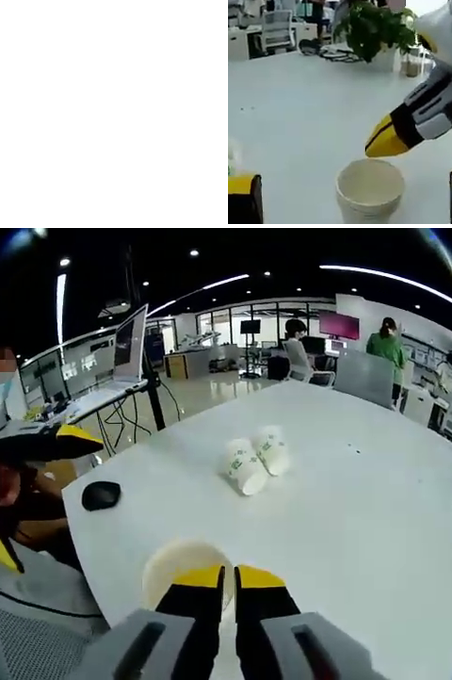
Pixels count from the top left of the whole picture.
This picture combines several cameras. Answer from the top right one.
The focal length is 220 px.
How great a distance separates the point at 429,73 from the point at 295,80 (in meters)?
0.574

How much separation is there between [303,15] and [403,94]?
149.81 inches

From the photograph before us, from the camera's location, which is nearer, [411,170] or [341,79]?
[411,170]

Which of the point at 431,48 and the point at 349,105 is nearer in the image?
the point at 431,48

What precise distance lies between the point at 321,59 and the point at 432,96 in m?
0.947

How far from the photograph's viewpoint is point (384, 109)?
608mm

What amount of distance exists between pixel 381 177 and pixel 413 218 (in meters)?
0.112

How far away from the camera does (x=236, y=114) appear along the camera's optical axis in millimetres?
569

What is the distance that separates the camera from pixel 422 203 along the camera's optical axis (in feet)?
1.011

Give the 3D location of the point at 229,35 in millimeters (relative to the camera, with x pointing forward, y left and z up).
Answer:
(2460, 1484, 946)

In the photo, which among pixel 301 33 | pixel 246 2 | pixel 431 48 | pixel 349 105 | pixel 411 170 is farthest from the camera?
pixel 246 2

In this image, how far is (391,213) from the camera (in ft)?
0.693

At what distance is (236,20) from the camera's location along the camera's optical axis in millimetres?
4411

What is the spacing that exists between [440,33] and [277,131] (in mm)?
429

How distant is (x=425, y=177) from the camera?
360mm

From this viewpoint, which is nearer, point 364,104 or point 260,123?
point 260,123

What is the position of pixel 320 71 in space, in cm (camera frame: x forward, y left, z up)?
(91.5, 8.4, 17.0)

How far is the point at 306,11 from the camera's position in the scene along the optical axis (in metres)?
3.880

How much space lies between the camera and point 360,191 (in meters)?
0.239

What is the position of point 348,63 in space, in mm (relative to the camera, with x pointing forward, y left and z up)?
(1042, -40, 241)

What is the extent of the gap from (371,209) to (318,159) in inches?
9.22

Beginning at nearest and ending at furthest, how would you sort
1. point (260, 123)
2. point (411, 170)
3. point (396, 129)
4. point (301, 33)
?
point (396, 129)
point (411, 170)
point (260, 123)
point (301, 33)

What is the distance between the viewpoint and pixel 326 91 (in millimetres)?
725
